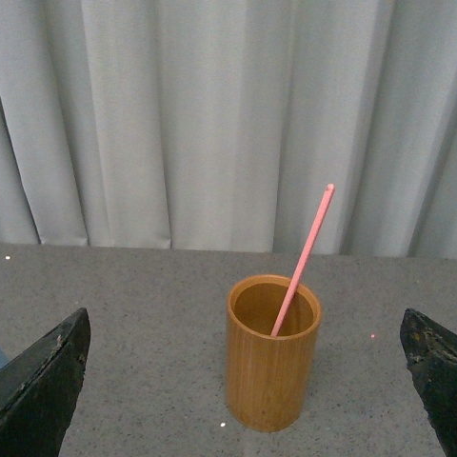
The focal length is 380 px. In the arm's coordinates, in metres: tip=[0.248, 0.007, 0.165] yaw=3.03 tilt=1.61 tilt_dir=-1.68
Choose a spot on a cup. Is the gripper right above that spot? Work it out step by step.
Cup: at (267, 367)
Spot straight below the gripper: below the picture
Gap right in the picture ≈ 0.035 m
Gap up in the picture ≈ 0.147 m
Picture right, in the arm's axes = (cos(yaw), sin(yaw)) = (cos(3.03), sin(3.03)) = (-0.994, 0.111)
Picture up, in the arm's axes = (-sin(yaw), cos(yaw)) = (-0.111, -0.994)
Move = gap right * picture right + gap up * picture up = 0.035 * (-0.994, 0.111) + 0.147 * (-0.111, -0.994) = (-0.051, -0.142) m
New position = tip + move = (0.248, 0.007) + (-0.051, -0.142) = (0.197, -0.135) m
Length of the move = sqrt((-0.051)^2 + (-0.142)^2) = 0.151 m
Lined up (within 0.02 m)? 0.151 >= 0.02, so no
